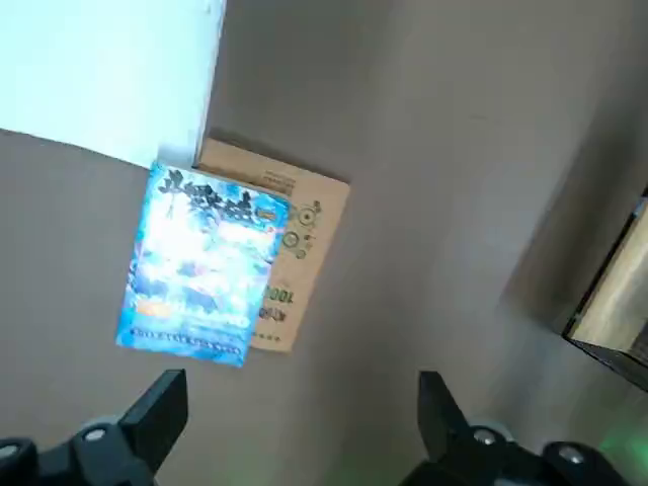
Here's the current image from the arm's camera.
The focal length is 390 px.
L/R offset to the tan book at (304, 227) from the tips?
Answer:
2.2 centimeters to the left
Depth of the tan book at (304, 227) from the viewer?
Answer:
46.2 centimeters
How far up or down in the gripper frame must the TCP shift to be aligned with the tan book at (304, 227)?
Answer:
3.6 centimeters up
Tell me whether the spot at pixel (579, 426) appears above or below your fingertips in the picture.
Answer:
below
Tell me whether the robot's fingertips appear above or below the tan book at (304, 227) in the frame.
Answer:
below
